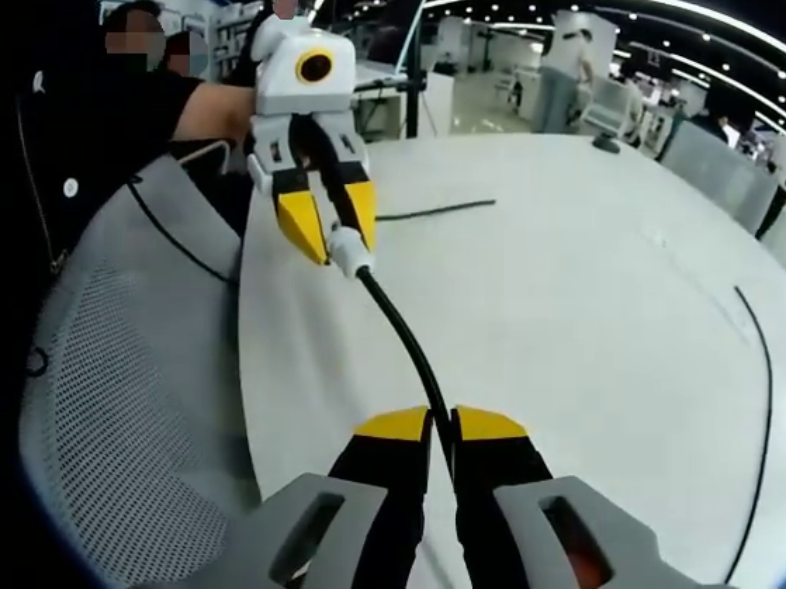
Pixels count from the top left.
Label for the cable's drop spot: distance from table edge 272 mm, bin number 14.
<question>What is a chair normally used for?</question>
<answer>Sitting on.</answer>
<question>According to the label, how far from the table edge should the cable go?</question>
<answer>The label says the cable should go 272 mm from the table edge.</answer>
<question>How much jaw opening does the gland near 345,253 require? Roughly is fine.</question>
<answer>2 cm</answer>
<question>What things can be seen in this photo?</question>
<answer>There are two grippers with yellow-tipped jaws, black cables, a white fitting, a white table, a grey mesh chair and some people in a large room.</answer>
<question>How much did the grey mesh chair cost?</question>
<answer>The photo can't tell me that.</answer>
